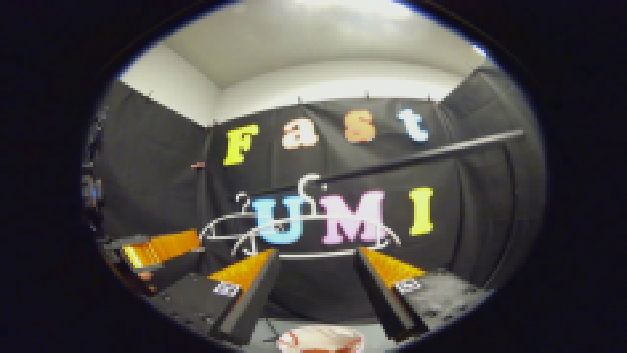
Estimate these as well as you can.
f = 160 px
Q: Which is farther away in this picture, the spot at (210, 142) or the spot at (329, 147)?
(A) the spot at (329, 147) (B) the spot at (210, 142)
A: (B) the spot at (210, 142)
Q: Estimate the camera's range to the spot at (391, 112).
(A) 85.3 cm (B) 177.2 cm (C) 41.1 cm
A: (A) 85.3 cm
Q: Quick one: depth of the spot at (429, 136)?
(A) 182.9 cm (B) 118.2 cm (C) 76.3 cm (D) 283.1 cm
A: (C) 76.3 cm
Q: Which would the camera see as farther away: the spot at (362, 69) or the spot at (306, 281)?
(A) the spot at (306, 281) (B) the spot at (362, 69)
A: (B) the spot at (362, 69)
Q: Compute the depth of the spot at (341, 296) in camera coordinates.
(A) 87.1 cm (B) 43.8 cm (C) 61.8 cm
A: (C) 61.8 cm
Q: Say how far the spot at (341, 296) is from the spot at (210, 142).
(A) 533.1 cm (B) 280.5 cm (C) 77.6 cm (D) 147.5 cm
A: (D) 147.5 cm
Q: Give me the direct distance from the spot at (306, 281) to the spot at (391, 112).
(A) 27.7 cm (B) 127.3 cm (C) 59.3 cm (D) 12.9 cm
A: (B) 127.3 cm
